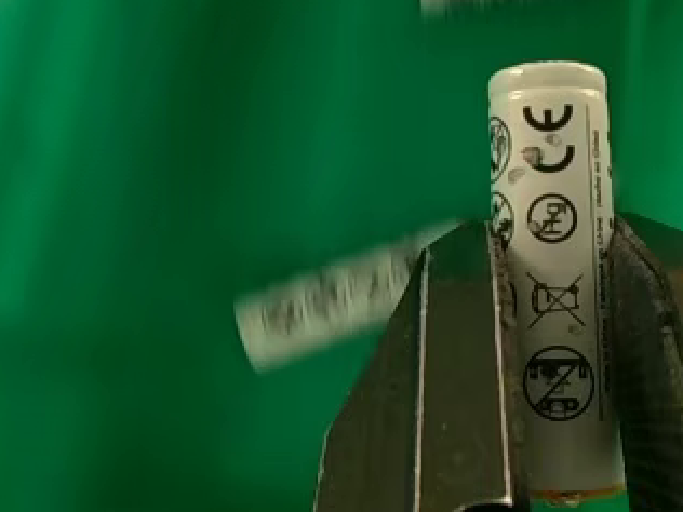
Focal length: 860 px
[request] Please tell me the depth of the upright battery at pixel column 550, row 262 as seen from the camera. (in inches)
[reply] ~3.4 inches
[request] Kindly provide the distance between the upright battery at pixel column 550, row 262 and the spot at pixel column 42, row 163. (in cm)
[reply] ~7.7 centimeters
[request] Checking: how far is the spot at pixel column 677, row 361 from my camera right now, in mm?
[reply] ~64 millimeters
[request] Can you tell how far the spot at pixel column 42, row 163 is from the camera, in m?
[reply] ~0.127 meters
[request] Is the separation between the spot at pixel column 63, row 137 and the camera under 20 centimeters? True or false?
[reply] true
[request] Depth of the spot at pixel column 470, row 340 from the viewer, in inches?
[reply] ~2.7 inches
